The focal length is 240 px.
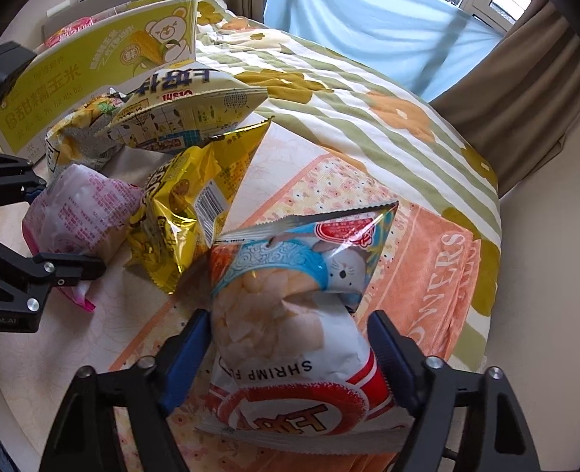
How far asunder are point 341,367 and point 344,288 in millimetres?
25

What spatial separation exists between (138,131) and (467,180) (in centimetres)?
78.8

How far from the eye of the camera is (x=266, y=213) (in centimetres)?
16.9

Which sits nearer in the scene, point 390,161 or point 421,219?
point 421,219

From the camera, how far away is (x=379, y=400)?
0.063 metres

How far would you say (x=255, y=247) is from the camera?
87 millimetres

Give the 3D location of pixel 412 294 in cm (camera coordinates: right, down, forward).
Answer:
(9.0, 4.2, 15.6)

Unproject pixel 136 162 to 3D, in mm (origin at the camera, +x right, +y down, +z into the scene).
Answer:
(-127, -63, 162)

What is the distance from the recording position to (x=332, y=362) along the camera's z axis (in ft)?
0.205

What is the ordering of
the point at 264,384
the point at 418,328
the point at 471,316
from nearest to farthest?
1. the point at 264,384
2. the point at 418,328
3. the point at 471,316

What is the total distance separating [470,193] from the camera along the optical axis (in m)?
0.538

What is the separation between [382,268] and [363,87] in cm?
77.5

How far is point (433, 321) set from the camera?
0.130 meters

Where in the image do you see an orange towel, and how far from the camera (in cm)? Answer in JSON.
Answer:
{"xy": [435, 257], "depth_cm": 17.7}

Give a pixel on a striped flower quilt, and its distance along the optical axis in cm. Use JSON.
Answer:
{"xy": [365, 121], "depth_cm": 57.2}

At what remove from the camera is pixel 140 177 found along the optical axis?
157mm

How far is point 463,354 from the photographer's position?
307 mm

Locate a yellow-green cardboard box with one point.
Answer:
(94,70)

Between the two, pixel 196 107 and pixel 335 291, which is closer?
pixel 335 291
